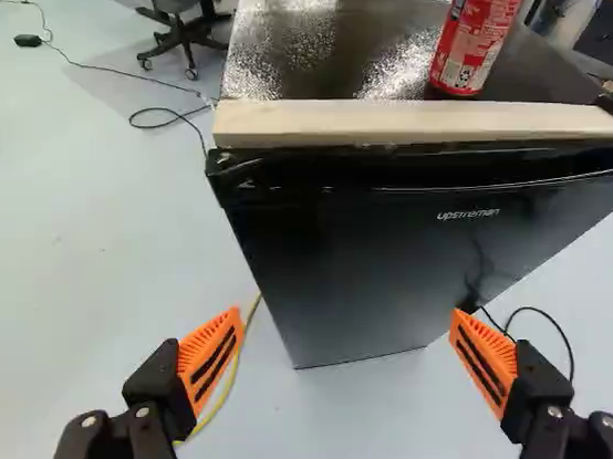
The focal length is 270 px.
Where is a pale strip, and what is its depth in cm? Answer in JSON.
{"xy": [424, 121], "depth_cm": 24.9}
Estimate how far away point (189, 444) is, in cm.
71.2
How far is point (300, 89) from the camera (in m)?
0.264
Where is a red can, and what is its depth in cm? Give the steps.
Pixel: (476, 37)
Edge pixels: (447, 19), (503, 44)
Size in the image = √((503 − 447)² + (44 − 19)²) = 61 px
Real size ≈ 5.5 cm
Depth = focal length × real size / size in the image = 270 × 5.5 / 61 = 24.3 cm
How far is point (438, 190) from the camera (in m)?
0.254
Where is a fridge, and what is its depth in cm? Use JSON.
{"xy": [357, 250], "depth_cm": 31.7}
